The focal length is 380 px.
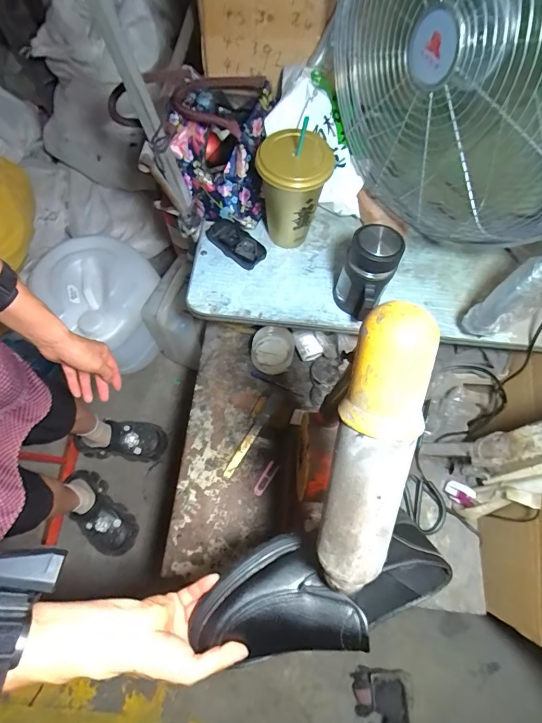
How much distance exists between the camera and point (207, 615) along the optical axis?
0.381 meters

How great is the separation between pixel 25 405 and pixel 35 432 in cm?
9.2

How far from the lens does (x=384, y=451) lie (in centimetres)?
27.6

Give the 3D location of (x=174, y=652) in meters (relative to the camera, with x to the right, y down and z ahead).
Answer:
(-0.089, 0.268, 0.349)

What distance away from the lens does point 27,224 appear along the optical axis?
36.06 inches

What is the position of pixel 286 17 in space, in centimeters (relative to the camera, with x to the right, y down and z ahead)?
(2.6, -57.0, 63.0)

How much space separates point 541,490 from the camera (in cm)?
54.9

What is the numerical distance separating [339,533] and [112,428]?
2.839 ft

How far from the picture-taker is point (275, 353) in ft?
2.694

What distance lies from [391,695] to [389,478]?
2.830 feet

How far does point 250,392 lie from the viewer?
31.20 inches

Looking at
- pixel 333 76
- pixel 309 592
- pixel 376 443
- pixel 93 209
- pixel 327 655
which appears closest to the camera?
pixel 376 443

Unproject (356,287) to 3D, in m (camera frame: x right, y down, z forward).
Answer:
(0.130, -0.113, 0.577)

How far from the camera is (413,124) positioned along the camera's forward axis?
1.863 ft

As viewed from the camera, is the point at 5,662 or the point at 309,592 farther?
the point at 309,592

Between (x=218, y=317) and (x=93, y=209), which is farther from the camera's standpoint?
(x=93, y=209)

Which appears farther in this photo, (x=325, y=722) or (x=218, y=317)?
(x=325, y=722)

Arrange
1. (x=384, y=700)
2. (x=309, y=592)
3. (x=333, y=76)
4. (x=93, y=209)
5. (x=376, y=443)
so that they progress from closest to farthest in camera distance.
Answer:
(x=376, y=443)
(x=309, y=592)
(x=333, y=76)
(x=384, y=700)
(x=93, y=209)

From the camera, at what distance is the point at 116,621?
1.132ft

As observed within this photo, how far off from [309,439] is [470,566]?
424 mm

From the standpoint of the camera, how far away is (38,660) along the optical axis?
1.004ft

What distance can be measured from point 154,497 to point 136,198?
0.926 metres

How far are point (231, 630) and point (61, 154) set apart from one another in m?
1.376
